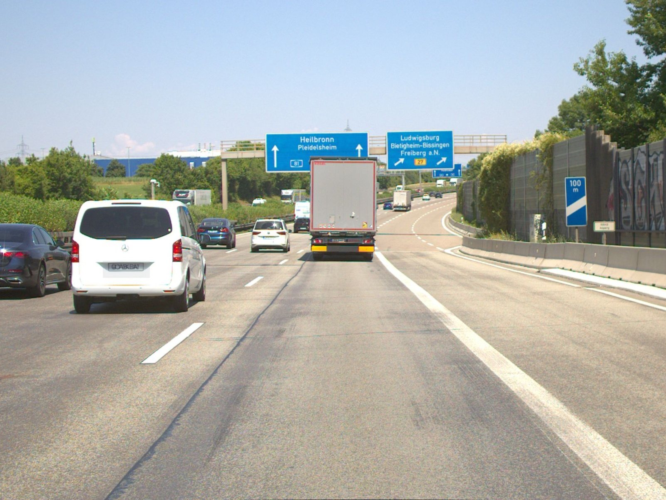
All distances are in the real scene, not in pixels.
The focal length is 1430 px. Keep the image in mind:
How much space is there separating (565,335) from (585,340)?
79 cm

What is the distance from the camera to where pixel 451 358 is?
16053 mm

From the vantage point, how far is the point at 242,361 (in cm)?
1553

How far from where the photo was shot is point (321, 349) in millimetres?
16852

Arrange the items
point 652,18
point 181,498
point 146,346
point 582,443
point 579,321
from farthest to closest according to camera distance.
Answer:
point 652,18, point 579,321, point 146,346, point 582,443, point 181,498

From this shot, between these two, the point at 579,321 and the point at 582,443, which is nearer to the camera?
the point at 582,443

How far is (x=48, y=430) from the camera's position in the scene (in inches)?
414

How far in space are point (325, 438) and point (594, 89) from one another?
3753 cm

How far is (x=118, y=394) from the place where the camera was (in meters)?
12.6

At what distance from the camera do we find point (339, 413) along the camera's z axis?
1135 cm

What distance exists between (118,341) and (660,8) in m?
29.5

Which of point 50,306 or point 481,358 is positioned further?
point 50,306

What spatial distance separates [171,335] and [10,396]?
6453mm

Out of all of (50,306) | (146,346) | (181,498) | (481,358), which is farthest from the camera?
(50,306)

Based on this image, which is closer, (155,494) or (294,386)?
(155,494)

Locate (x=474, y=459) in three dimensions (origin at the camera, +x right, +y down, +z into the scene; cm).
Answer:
(92, 134, 920)

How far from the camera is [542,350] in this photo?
16942 millimetres

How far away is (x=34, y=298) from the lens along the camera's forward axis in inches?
1071

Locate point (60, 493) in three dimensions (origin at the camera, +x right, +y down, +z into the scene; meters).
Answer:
(-1.53, 1.36, 8.04)

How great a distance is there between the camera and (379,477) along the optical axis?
8.62 m

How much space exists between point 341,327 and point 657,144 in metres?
24.3

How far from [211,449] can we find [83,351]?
7.60 m

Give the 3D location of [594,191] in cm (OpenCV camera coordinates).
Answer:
(806, -177, 4378)
